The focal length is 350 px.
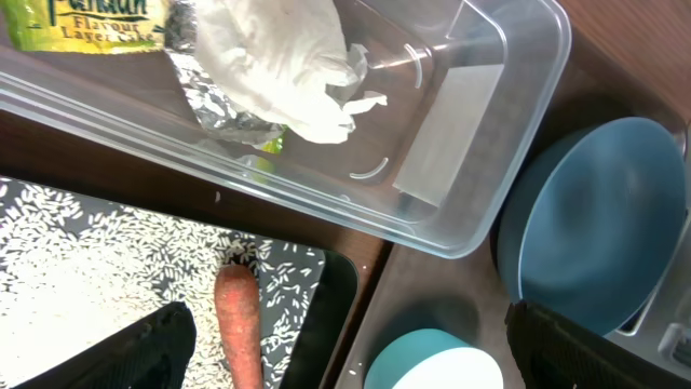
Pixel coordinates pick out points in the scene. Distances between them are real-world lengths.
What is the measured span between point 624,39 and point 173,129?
0.387 meters

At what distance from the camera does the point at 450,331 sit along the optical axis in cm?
31.9

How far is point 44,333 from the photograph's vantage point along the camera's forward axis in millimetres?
202

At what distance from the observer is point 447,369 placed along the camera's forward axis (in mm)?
267

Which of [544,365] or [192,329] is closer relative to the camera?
[544,365]

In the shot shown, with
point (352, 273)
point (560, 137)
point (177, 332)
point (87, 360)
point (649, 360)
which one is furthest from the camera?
point (649, 360)

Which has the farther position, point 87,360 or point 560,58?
point 560,58

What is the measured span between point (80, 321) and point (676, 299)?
0.513 metres

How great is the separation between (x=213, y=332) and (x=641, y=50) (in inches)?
17.51

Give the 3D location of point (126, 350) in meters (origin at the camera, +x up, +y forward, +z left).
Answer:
(-0.031, 0.069, 0.044)

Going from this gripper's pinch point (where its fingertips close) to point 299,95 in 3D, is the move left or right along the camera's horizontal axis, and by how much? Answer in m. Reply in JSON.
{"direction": "left", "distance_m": 0.022}

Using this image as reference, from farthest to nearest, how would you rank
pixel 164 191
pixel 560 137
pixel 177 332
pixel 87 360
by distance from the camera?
pixel 560 137 → pixel 164 191 → pixel 177 332 → pixel 87 360

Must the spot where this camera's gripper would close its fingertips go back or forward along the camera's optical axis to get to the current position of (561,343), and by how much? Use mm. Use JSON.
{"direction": "back", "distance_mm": 26}

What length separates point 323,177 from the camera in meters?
0.244

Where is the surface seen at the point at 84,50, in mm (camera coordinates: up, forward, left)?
(71, 171, 130)

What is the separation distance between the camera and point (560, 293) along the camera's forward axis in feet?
1.143

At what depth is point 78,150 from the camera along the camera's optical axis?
7.50 inches

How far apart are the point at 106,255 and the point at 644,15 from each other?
474mm

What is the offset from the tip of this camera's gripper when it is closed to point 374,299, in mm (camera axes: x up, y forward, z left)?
(-50, 186, -22)

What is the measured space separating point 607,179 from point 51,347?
0.460 m

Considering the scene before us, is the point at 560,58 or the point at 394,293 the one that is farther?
the point at 394,293

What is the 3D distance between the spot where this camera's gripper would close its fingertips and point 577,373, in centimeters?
5.3

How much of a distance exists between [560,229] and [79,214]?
385 mm

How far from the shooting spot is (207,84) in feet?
0.619

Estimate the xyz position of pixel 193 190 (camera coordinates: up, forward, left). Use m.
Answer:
(0.003, 0.216, 0.095)

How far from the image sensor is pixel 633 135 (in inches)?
11.64

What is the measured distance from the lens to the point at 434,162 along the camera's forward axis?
0.223 metres
